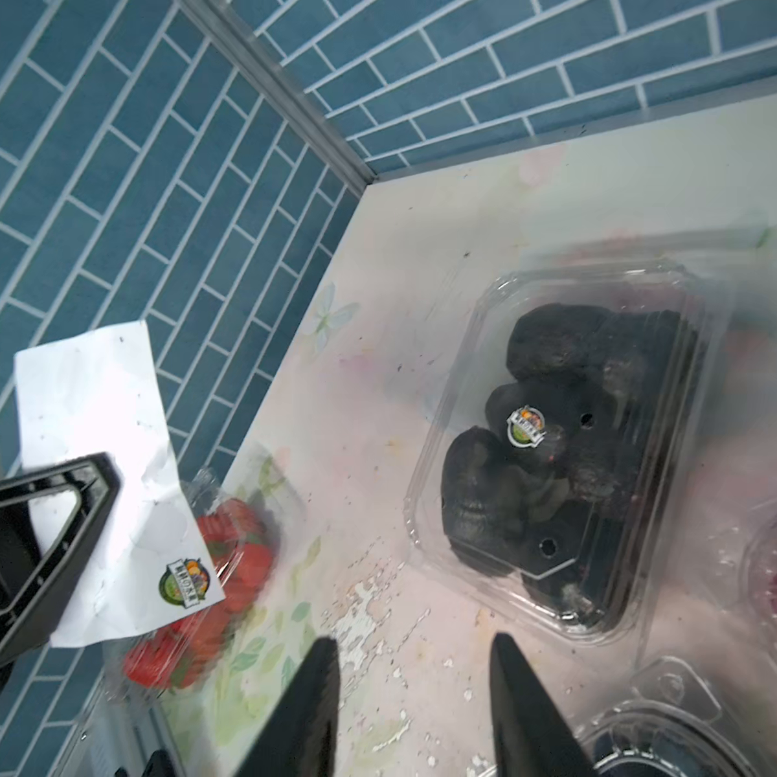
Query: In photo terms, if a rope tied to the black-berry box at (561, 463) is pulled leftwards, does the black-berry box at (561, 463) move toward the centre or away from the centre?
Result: toward the centre
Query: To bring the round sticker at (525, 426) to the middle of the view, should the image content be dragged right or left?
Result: left
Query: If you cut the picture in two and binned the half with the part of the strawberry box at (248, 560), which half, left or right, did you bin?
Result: left
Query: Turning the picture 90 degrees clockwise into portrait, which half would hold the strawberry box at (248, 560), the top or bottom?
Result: top
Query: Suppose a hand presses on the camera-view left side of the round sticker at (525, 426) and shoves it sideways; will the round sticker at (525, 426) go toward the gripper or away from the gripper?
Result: away from the gripper
